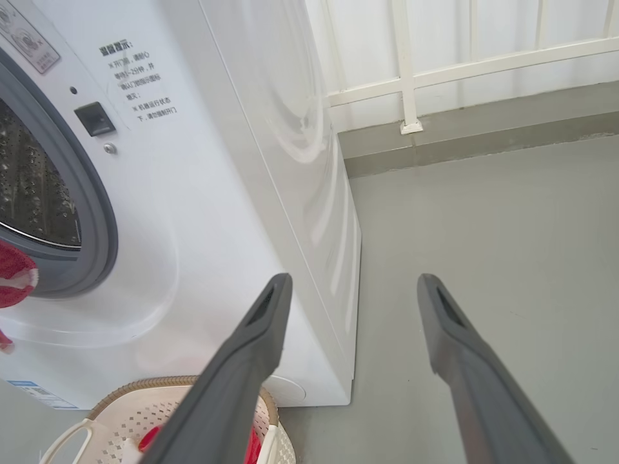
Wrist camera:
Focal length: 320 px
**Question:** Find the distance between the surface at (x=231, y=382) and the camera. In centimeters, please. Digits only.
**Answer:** 7.0

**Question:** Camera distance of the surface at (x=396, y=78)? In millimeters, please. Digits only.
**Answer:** 1105

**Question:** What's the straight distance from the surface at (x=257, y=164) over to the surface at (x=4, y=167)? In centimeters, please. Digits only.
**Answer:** 60.2

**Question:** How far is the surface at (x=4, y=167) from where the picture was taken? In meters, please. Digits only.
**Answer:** 0.615

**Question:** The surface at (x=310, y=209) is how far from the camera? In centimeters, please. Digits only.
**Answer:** 42.4

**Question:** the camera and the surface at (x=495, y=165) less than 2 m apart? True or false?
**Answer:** True

